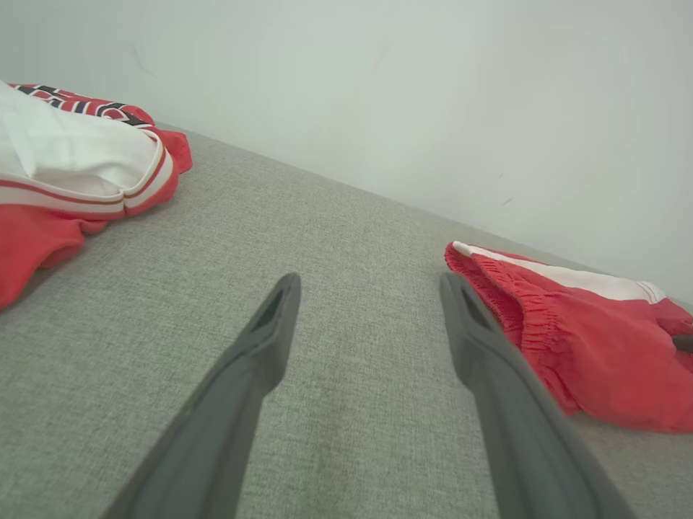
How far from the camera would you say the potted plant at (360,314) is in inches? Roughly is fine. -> Not in frame.
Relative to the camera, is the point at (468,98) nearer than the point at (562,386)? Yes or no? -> No.
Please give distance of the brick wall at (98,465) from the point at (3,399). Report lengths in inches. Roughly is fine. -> Not in view.
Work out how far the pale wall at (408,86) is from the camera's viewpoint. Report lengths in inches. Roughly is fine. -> About 19 inches.
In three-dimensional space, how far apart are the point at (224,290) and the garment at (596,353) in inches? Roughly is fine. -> About 9 inches.
